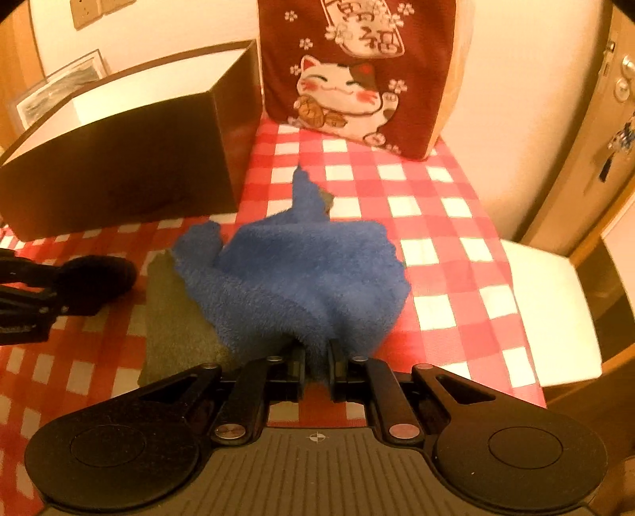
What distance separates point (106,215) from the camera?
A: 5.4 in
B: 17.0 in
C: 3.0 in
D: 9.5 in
D
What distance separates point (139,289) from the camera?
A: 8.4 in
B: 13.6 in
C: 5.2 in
A
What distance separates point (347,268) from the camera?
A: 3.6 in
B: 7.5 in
B
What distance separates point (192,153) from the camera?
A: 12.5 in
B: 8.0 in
B
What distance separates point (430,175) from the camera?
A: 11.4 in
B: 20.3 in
A
